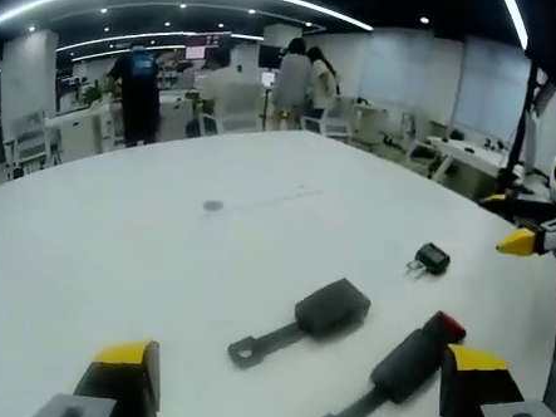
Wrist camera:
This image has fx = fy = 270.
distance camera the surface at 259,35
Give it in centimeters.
Around 579.2 cm

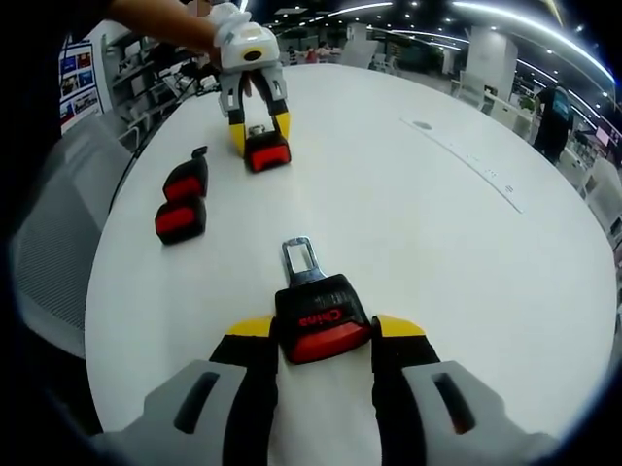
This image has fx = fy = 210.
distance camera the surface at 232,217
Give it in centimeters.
Around 19.0 cm

